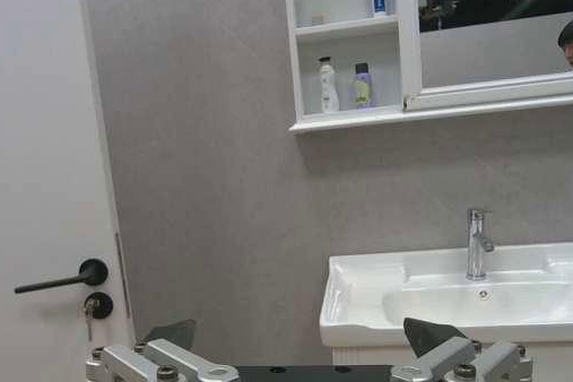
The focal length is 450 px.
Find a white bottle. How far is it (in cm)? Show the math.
Pixel: (329, 97)
Opposite edges: (328, 56), (330, 112)
Size in pixels = sqrt((330 - 328)^2 + (112 - 56)^2) = 56 px
True size: about 14.5 cm
Distance = focal length * true size / size in pixels = 450 * 14.5 / 56 = 116.5 cm
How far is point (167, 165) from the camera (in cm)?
136.0
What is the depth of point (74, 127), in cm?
78.6
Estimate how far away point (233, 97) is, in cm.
129.1
